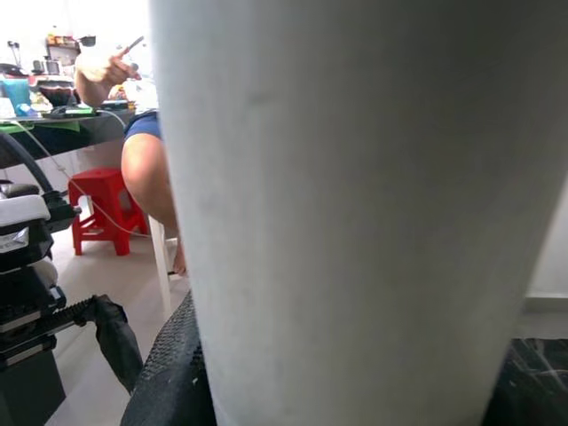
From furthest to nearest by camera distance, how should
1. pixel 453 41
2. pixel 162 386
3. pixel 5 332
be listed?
pixel 5 332 > pixel 162 386 > pixel 453 41

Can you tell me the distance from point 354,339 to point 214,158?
0.03 meters

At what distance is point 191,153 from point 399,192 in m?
0.03

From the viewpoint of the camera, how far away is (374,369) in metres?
0.05

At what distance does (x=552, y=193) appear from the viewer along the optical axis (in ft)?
0.14

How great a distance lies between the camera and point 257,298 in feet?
0.17

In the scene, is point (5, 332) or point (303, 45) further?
point (5, 332)

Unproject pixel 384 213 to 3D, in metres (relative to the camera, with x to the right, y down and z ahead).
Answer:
(0.012, 0.000, 0.042)

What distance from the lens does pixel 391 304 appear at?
48 mm

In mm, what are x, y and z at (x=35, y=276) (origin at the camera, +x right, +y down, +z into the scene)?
(-139, 37, 201)

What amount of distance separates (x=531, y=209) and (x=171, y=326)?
6.2cm

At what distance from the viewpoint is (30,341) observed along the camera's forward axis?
0.20m

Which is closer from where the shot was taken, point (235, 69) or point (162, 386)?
point (235, 69)

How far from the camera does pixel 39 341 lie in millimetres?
198

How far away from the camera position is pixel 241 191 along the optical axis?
46mm

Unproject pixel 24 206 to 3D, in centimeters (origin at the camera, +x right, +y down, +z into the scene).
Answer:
(-12.6, -0.2, 17.3)

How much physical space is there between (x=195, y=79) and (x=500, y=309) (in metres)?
0.05

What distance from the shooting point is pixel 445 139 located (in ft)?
0.12

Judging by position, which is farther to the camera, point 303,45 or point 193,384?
point 193,384

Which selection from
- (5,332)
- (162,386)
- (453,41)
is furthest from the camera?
(5,332)

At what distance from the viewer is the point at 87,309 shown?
20.6cm

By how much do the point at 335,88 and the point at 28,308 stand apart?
22.2 cm
